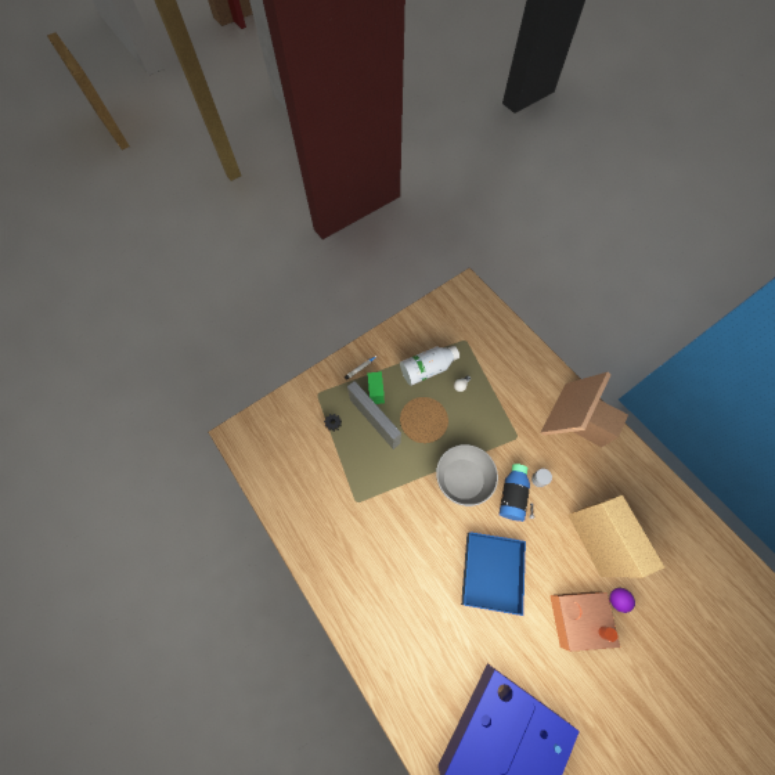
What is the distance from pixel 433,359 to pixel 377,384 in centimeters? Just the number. 13.1
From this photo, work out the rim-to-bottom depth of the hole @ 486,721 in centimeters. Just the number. 1.2
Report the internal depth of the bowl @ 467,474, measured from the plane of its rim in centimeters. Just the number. 4.1
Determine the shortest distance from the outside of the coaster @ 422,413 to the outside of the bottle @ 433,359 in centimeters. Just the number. 2.9
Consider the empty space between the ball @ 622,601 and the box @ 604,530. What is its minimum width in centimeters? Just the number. 2.3
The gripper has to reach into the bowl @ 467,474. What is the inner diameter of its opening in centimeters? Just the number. 11.2
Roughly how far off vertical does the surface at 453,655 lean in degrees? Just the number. 90
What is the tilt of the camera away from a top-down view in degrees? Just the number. 23
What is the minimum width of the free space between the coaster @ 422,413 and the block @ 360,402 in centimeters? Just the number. 2.1
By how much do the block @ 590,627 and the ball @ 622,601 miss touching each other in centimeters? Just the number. 1.4
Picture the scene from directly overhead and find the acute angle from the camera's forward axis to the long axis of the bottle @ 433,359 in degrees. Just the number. 66
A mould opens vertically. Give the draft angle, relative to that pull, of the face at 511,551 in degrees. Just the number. 90
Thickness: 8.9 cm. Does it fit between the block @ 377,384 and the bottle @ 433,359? Nope
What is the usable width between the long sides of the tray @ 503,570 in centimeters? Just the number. 9.7
